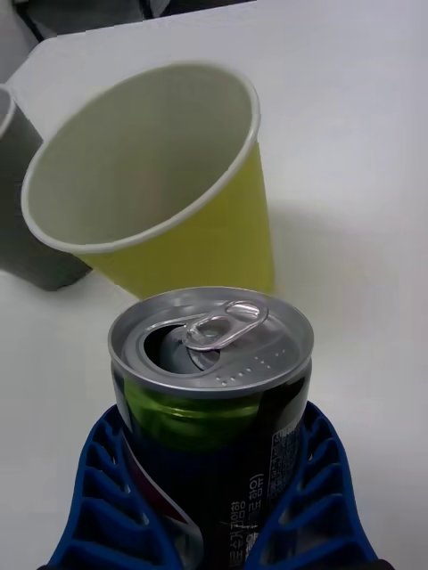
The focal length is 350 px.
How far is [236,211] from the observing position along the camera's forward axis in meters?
0.26

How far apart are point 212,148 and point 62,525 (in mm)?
435

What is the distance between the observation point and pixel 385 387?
1.108ft

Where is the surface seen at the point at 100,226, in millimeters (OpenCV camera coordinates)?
(-118, -65, 375)

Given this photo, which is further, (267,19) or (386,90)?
(267,19)

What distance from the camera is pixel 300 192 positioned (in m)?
0.49

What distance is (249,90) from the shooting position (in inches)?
10.38

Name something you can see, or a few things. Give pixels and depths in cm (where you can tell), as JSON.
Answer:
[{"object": "green bin", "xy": [160, 179], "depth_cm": 41.3}, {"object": "can", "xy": [215, 393]}]

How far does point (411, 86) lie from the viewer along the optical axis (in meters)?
0.51

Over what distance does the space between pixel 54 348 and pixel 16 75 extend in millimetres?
970

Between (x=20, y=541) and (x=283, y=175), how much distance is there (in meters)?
0.56

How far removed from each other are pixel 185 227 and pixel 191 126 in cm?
18.5

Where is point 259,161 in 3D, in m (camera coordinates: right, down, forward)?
(0.036, -0.094, 0.261)

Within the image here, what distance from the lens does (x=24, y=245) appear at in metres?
0.45

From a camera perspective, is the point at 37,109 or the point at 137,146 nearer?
the point at 137,146

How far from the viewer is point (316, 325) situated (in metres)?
0.39

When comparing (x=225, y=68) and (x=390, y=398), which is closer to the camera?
(x=225, y=68)

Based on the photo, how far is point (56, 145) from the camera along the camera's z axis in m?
0.33
